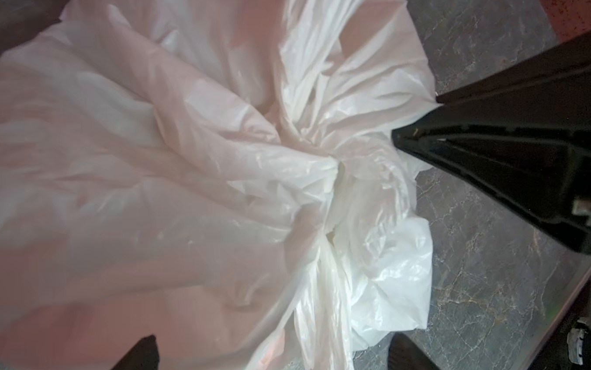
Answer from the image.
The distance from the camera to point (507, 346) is 33.2 cm.
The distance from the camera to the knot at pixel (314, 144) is 11.7 cm.
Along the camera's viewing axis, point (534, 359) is 34.6 cm out.
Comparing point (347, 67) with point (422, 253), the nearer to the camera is point (347, 67).
